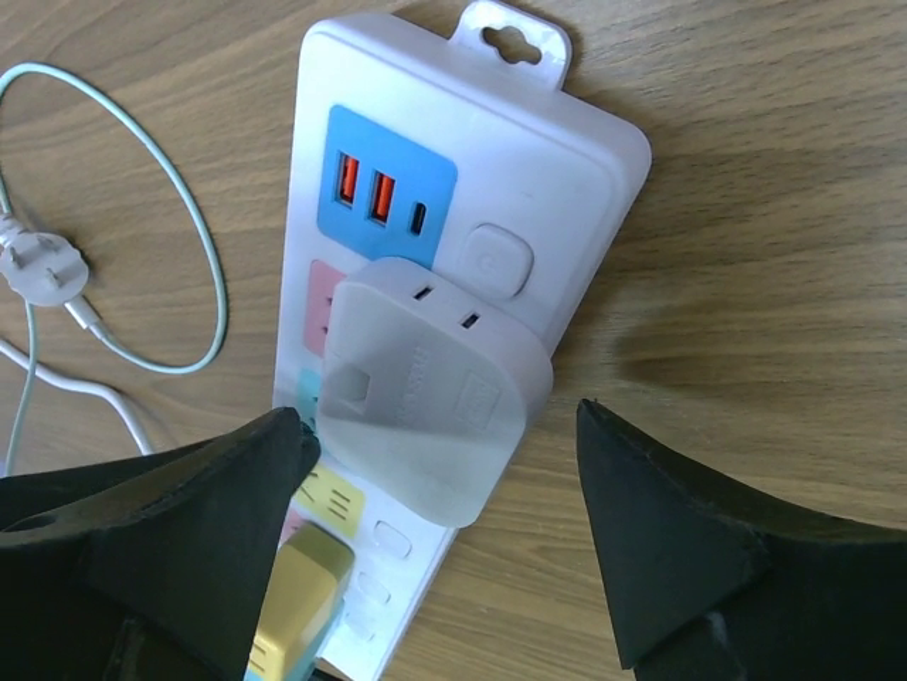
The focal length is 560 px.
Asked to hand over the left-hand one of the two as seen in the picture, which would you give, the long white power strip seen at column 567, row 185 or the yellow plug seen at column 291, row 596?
The yellow plug.
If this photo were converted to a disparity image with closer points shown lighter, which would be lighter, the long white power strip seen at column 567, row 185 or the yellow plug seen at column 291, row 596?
The long white power strip.
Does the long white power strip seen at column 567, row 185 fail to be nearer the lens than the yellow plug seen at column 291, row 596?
No.
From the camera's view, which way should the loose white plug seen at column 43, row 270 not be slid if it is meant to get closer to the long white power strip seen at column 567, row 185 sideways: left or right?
Left.
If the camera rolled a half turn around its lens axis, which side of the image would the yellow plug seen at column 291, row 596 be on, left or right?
Right.
